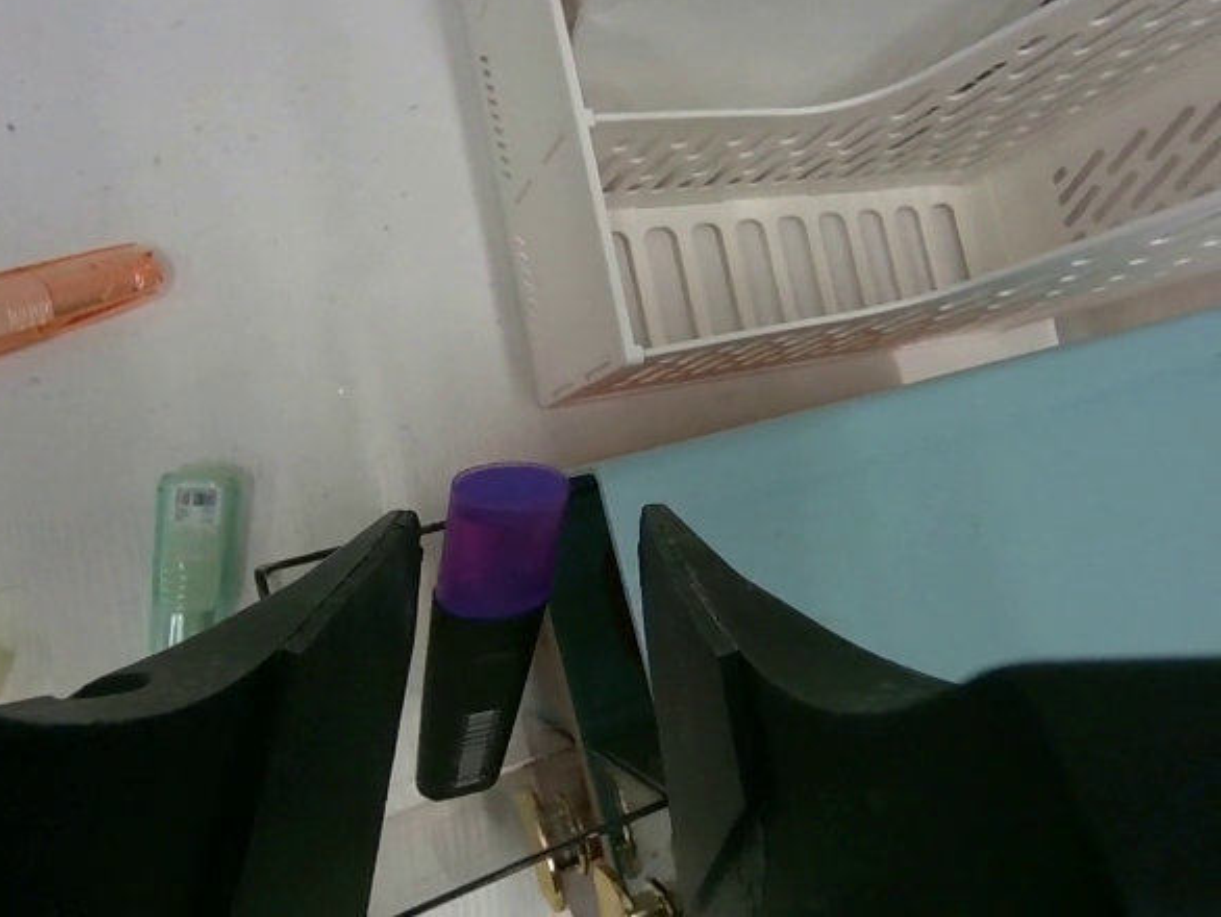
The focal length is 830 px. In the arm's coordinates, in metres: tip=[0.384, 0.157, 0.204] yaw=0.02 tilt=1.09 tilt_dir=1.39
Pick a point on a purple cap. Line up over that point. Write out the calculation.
Purple cap: pixel (505, 509)
Going straight down, the gripper lands at: (488, 536)
Error right in the image ~ 0.003 m
Error up in the image ~ 0.005 m
Image right, in the arm's axes = (cos(yaw), sin(yaw)) = (cos(0.02), sin(0.02)) = (1.000, 0.020)
Image up, in the arm's axes = (-sin(yaw), cos(yaw)) = (-0.020, 1.000)
Move = error right * image right + error up * image up = 0.003 * (1.000, 0.020) + 0.005 * (-0.020, 1.000) = (0.003, 0.005) m
New position = tip + move = (0.384, 0.157) + (0.003, 0.005) = (0.387, 0.162) m
Length of the move = sqrt(0.003**2 + 0.005**2) = 0.006 m
Lined up before moving (within 0.02 m)? 0.006 < 0.02, so yes
